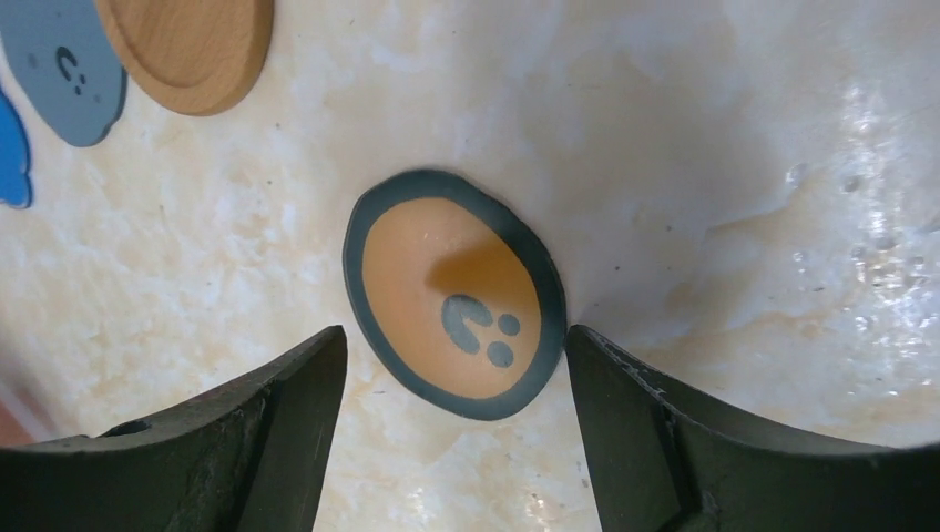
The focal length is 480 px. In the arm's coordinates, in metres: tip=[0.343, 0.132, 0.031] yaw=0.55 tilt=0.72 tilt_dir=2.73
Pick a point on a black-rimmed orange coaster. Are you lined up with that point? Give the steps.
Black-rimmed orange coaster: pixel (455, 290)
Spot straight below the gripper: (481, 316)
Offset right in the image ≈ -0.010 m
Offset up in the image ≈ 0.008 m
Image right, in the arm's axes = (cos(yaw), sin(yaw)) = (cos(0.55), sin(0.55)) = (0.853, 0.523)
Image up, in the arm's axes = (-sin(yaw), cos(yaw)) = (-0.523, 0.853)
Move = offset right * image right + offset up * image up = -0.010 * (0.853, 0.523) + 0.008 * (-0.523, 0.853) = (-0.013, 0.002) m
New position = tip + move = (0.343, 0.132) + (-0.013, 0.002) = (0.330, 0.134) m
Length of the move = sqrt((-0.013)^2 + 0.002^2) = 0.013 m
Lined up (within 0.02 m)? 0.013 < 0.02, so yes
